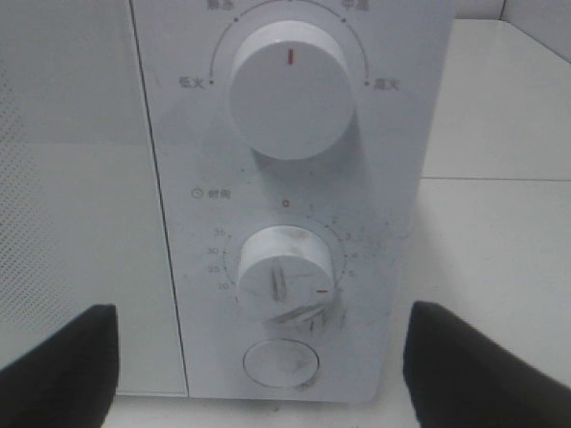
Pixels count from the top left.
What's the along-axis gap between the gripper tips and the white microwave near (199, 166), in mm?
64 millimetres
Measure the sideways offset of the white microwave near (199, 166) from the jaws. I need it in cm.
left 2.1 centimetres
